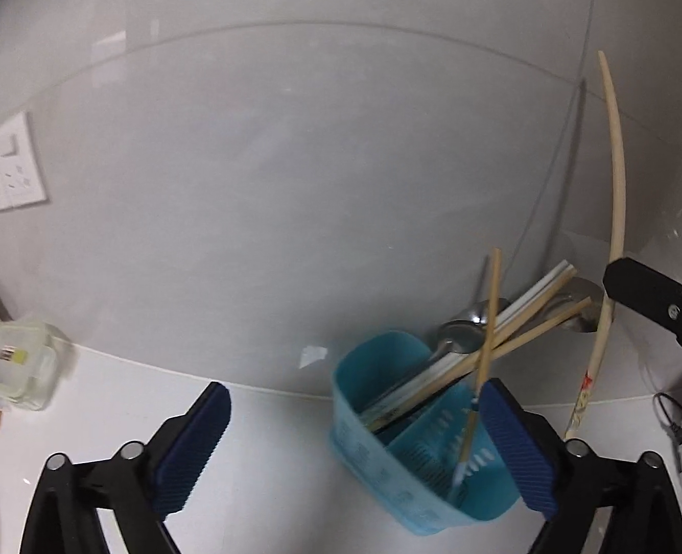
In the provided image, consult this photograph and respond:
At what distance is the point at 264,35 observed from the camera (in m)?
0.117

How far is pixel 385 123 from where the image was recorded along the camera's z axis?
0.145 m

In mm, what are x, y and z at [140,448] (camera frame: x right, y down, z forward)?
(-55, 45, 63)

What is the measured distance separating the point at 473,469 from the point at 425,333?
0.426ft

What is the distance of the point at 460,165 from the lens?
0.506 feet

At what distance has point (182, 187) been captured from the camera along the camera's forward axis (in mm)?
178

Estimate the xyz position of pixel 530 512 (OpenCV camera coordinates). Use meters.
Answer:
(0.205, 0.252, 0.221)

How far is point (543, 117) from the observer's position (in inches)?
4.97

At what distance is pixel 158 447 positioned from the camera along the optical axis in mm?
65

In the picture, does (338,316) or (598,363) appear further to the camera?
(338,316)

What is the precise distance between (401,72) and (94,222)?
0.247 m

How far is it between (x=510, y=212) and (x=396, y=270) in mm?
84

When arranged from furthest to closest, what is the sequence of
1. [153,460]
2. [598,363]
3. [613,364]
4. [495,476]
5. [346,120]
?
[613,364] > [495,476] > [346,120] > [598,363] > [153,460]

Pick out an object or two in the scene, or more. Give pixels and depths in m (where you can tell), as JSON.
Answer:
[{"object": "clear lidded box", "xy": [19, 369]}, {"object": "wooden chopstick", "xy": [485, 354], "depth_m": 0.179}, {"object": "blue utensil holder", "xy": [397, 497], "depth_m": 0.196}, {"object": "wall socket", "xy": [9, 170]}]

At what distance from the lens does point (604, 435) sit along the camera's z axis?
0.281 m

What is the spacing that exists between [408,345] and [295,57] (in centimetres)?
21.2

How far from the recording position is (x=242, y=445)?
0.283 meters

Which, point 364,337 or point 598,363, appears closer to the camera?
point 598,363
